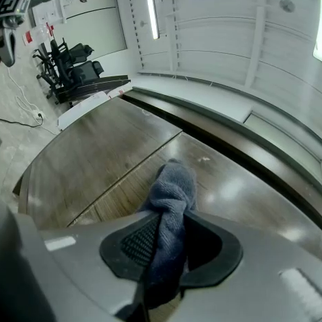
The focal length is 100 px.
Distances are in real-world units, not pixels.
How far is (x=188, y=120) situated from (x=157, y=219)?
0.657 ft

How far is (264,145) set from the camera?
0.14 m

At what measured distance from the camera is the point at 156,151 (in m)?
0.18

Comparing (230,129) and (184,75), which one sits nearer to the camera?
(230,129)

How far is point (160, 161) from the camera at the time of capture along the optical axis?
0.17 meters

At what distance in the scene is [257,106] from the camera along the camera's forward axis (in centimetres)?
111.7

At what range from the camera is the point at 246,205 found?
102mm

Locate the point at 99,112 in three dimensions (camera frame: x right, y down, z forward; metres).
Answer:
(-0.225, -0.172, 0.332)

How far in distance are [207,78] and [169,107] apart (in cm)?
215.8

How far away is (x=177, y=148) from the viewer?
178 millimetres

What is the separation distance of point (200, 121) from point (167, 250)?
8.87 inches

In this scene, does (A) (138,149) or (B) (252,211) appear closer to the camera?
(B) (252,211)

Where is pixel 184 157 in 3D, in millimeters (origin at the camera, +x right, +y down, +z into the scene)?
(38, -5, 164)

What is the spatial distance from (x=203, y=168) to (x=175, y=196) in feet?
0.22

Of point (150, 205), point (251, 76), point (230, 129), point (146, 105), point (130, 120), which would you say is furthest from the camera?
point (251, 76)

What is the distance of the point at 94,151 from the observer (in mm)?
217

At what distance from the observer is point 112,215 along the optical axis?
0.13m
